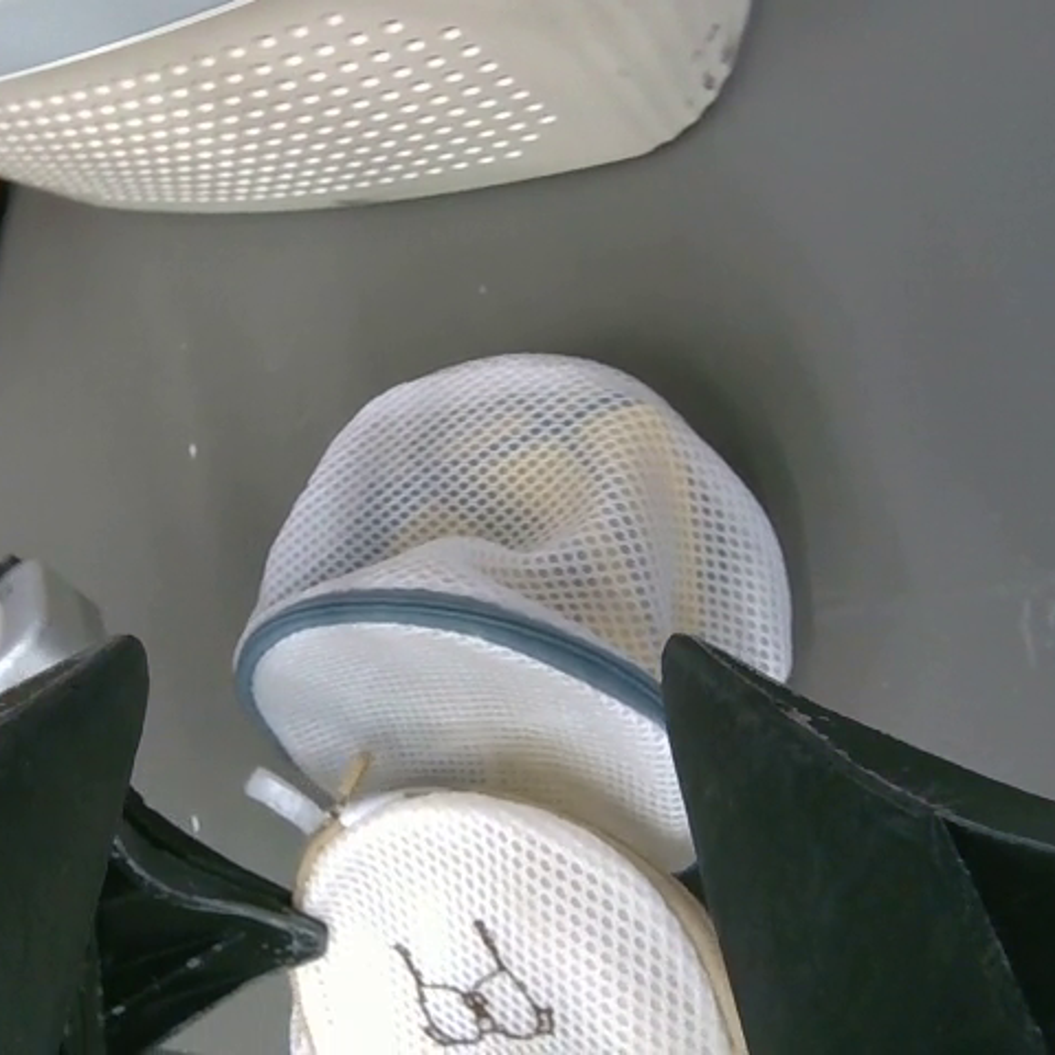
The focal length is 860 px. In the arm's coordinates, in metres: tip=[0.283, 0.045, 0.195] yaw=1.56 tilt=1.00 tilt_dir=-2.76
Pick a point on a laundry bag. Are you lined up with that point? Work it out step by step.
Laundry bag: at (491, 559)
Where the gripper would land, going straight down: (592, 614)
Error right in the image ≈ -0.028 m
Error up in the image ≈ 0.015 m
Image right, in the arm's axes = (cos(yaw), sin(yaw)) = (cos(1.56), sin(1.56)) = (0.011, 1.000)
Image up, in the arm's axes = (-sin(yaw), cos(yaw)) = (-1.000, 0.011)
Move = error right * image right + error up * image up = -0.028 * (0.011, 1.000) + 0.015 * (-1.000, 0.011) = (-0.015, -0.028) m
Goal = tip + move = (0.283, 0.045) + (-0.015, -0.028) = (0.268, 0.017) m
Distance to move = sqrt((-0.015)^2 + (-0.028)^2) = 0.032 m
Lined up (within 0.02 m)? 0.032 >= 0.02, so no
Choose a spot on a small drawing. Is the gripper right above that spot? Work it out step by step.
Small drawing: at (484, 1009)
Where the gripper would land, going straight down: (592, 614)
Error right in the image ≈ -0.041 m
Error up in the image ≈ -0.126 m
Image right, in the arm's axes = (cos(yaw), sin(yaw)) = (cos(1.56), sin(1.56)) = (0.011, 1.000)
Image up, in the arm's axes = (-sin(yaw), cos(yaw)) = (-1.000, 0.011)
Move = error right * image right + error up * image up = -0.041 * (0.011, 1.000) + (-0.126) * (-1.000, 0.011) = (0.126, -0.042) m
Goal = tip + move = (0.283, 0.045) + (0.126, -0.042) = (0.409, 0.003) m
Distance to move = sqrt(0.126^2 + (-0.042)^2) = 0.133 m
Lined up (within 0.02 m)? 0.133 >= 0.02, so no
